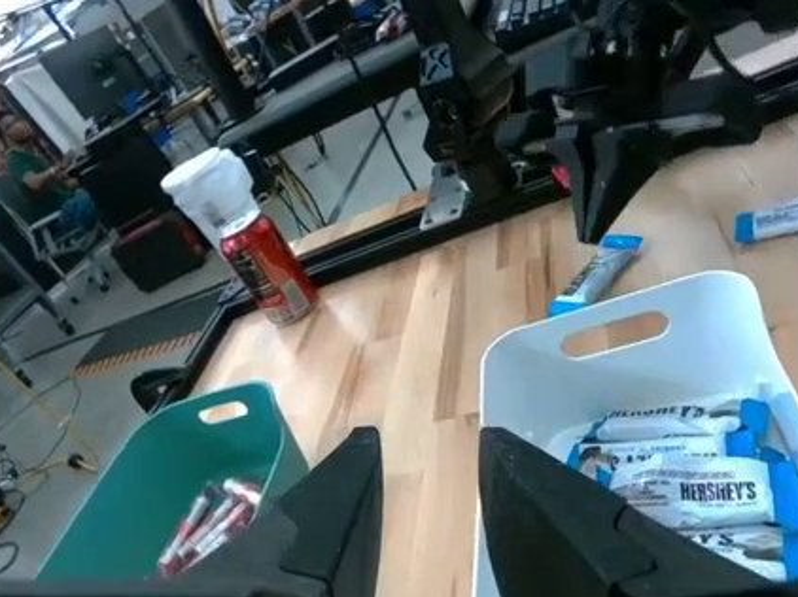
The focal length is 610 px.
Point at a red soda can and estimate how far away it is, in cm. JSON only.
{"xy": [254, 248], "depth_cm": 64.6}
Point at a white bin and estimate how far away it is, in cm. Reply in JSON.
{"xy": [549, 393], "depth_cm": 36.0}
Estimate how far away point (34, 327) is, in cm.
495.3
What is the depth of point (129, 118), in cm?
409.7
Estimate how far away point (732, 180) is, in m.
0.501
